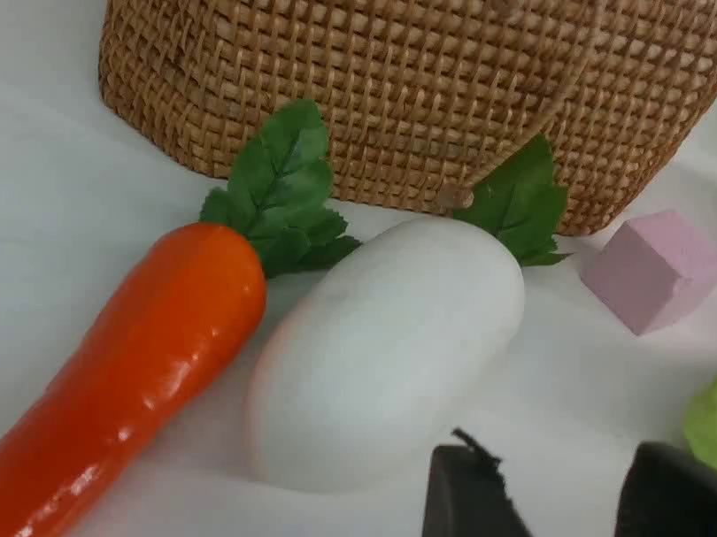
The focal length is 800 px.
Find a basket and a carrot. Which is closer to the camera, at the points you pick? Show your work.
Basket: pixel (451, 63), depth ~ 29.1 cm
Carrot: pixel (175, 324), depth ~ 21.5 cm
Comparison: 21.5 < 29.1
Answer: carrot
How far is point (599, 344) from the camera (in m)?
0.318
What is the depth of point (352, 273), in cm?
24.0
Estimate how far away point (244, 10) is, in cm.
27.2
